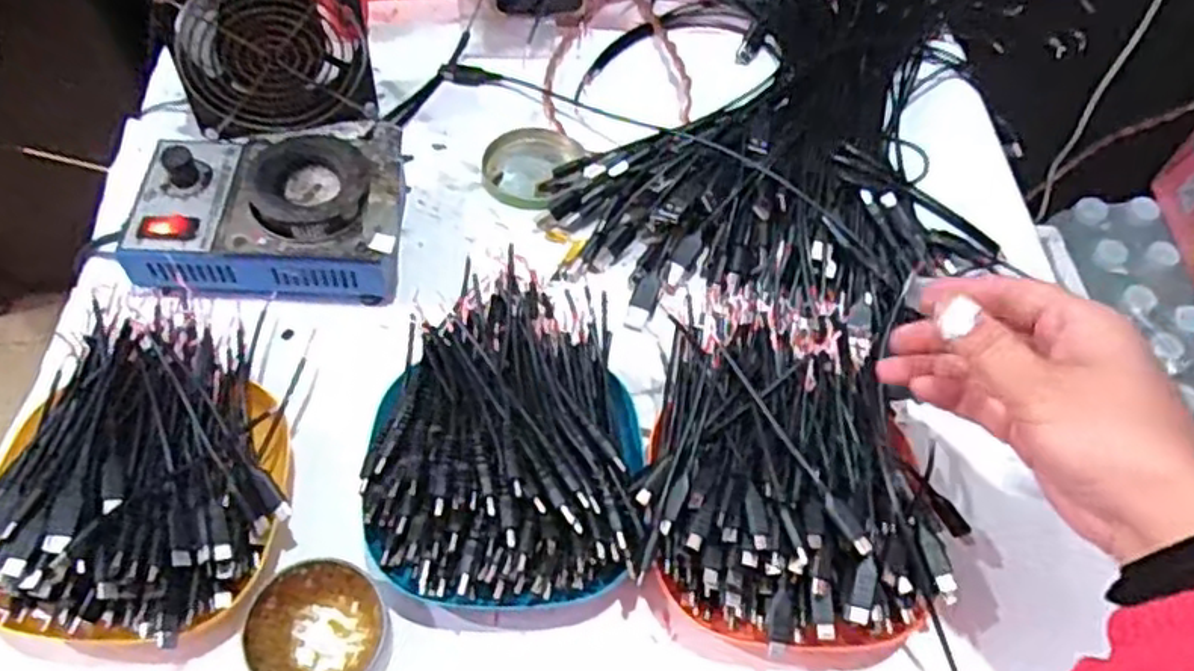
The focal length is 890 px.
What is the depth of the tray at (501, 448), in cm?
45.1
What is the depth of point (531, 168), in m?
0.59
